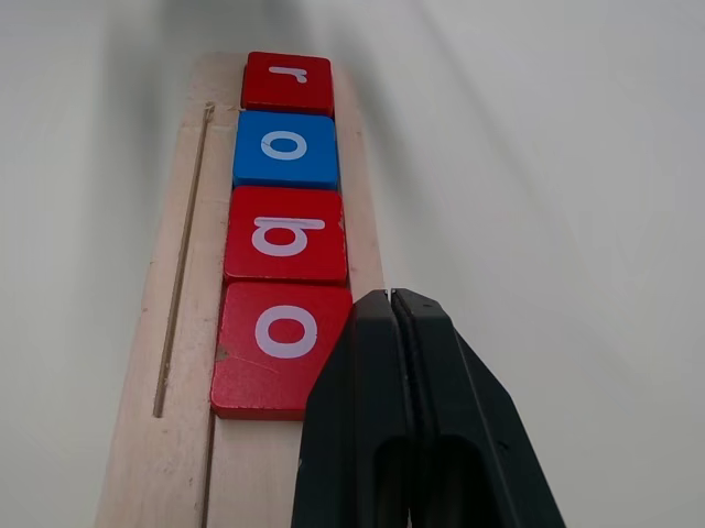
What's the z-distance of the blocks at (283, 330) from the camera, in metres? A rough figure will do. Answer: 0.10 metres.
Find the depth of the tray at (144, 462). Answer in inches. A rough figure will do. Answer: 3 inches.
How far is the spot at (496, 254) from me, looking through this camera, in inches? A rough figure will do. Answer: 6 inches.
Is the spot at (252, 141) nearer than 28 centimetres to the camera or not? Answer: Yes.
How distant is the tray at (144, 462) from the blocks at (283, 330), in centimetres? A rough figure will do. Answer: 4 centimetres.
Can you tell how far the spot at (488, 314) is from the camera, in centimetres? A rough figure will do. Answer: 13 centimetres.
